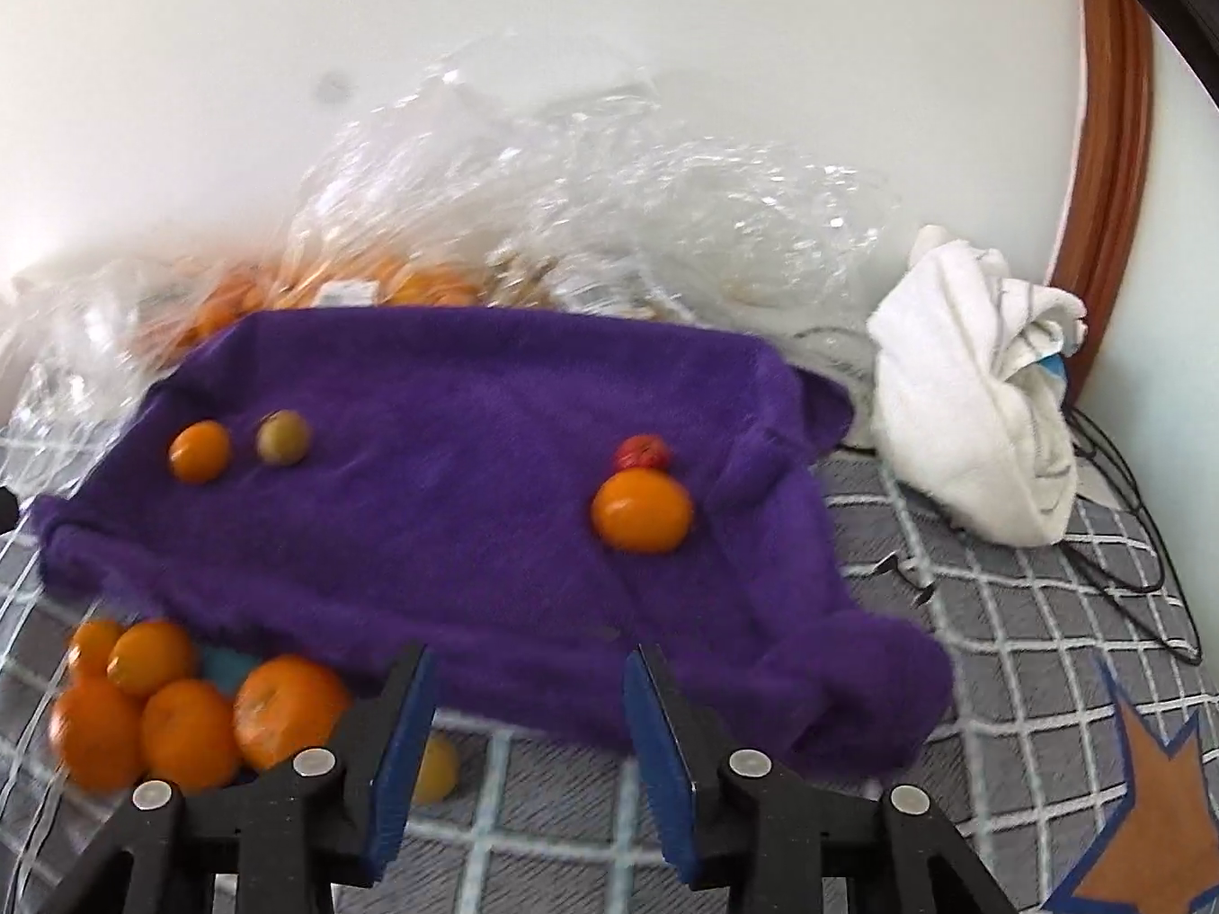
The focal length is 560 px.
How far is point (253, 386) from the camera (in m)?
0.313
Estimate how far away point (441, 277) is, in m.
0.352
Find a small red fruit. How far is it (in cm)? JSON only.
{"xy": [642, 449], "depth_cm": 23.2}
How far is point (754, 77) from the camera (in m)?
0.284
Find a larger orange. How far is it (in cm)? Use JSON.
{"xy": [642, 510], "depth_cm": 20.1}
